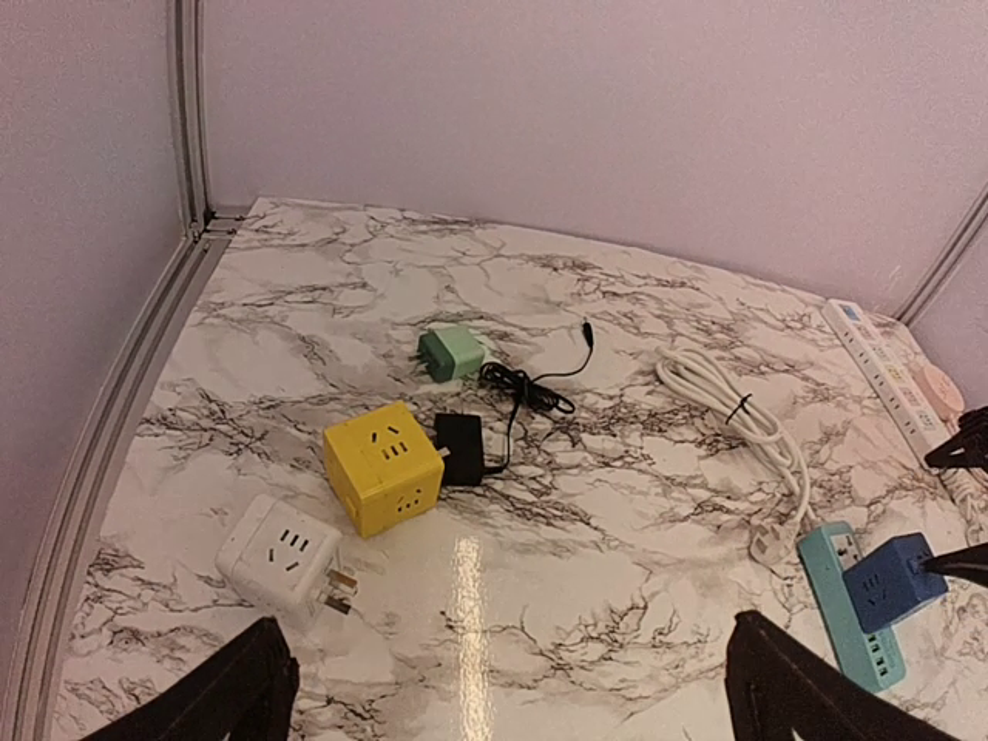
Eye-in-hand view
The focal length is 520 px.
* **measured depth of the black adapter at x=462, y=450:** 37.4 centimetres.
* **farther one between the white socket cube at x=281, y=553 and the small mint-green charger at x=453, y=352:** The small mint-green charger.
* **larger camera distance the long white power strip at x=888, y=355 or the yellow socket cube at x=380, y=465:** The long white power strip.
* **the small mint-green charger at x=453, y=352_width:** 4.9 centimetres.
